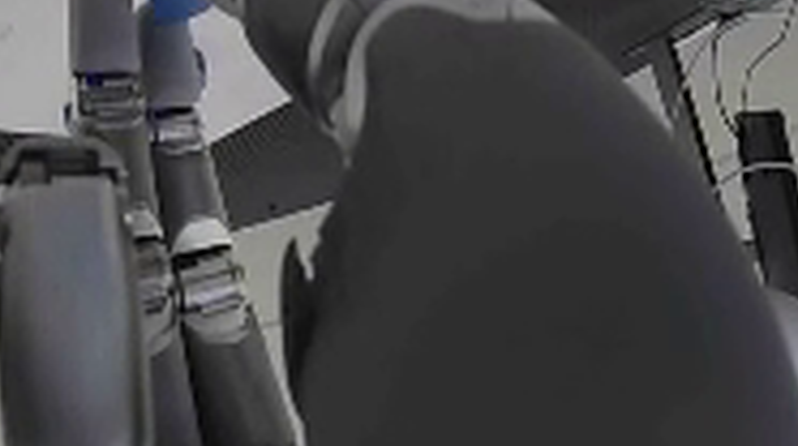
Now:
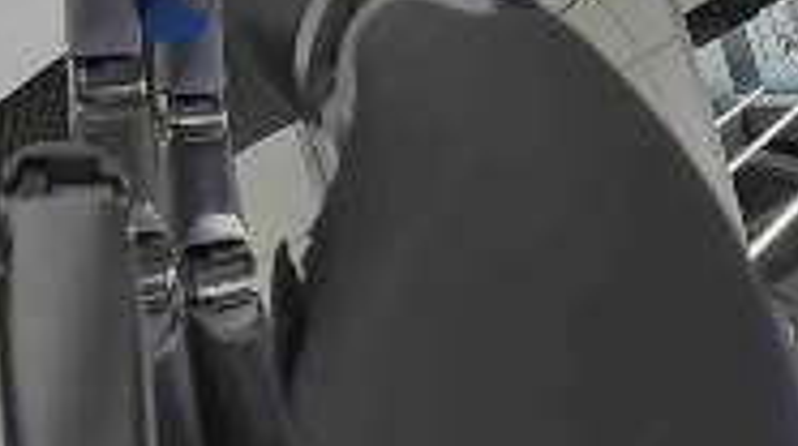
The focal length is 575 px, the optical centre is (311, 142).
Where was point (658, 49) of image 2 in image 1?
out of view
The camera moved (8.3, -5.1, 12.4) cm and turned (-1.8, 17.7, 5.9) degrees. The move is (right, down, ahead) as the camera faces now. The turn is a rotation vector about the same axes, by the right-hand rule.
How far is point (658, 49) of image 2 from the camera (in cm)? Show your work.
In image 1: out of view, so can't triangulate
Depth ≈ 126.1 cm
